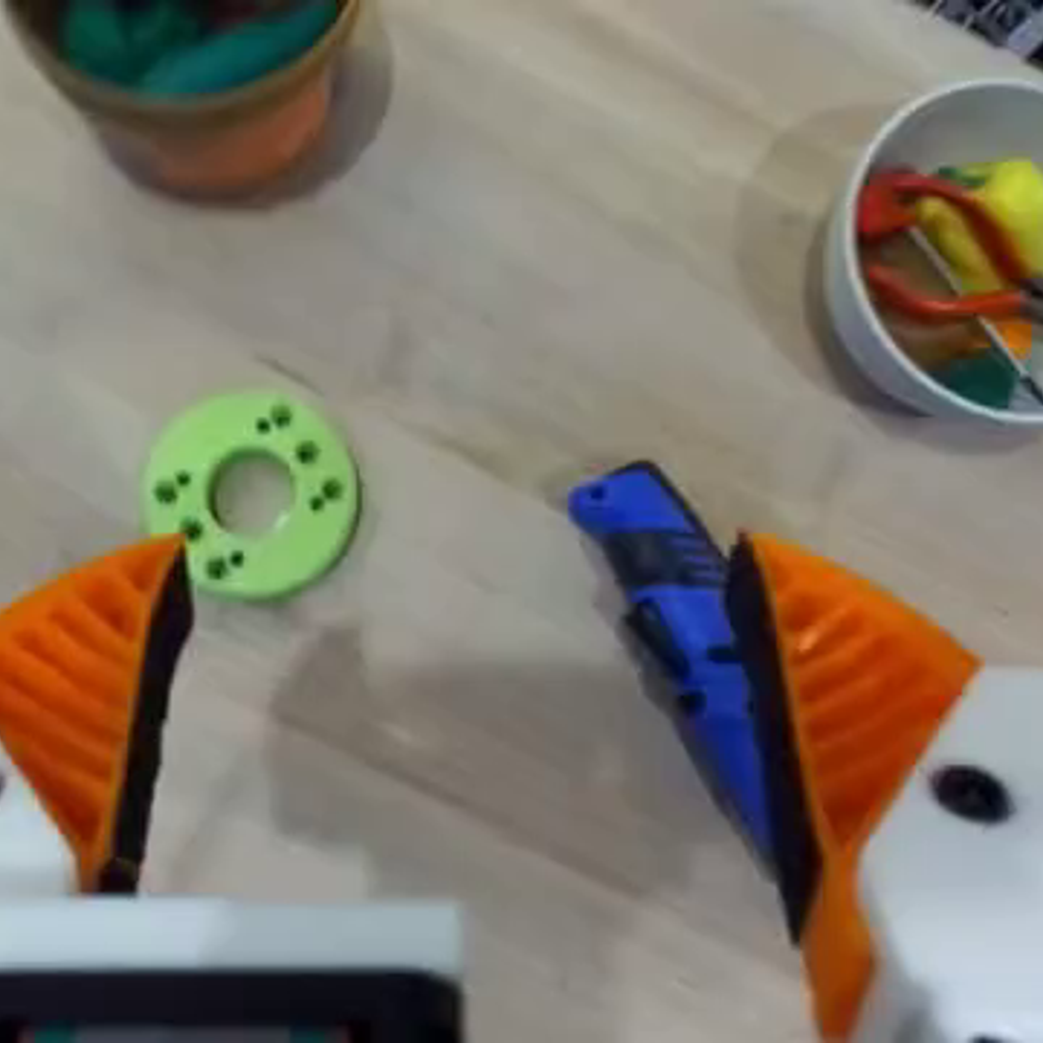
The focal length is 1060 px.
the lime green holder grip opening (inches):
3.5
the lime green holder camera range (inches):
17.7
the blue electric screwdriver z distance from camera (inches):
17.5
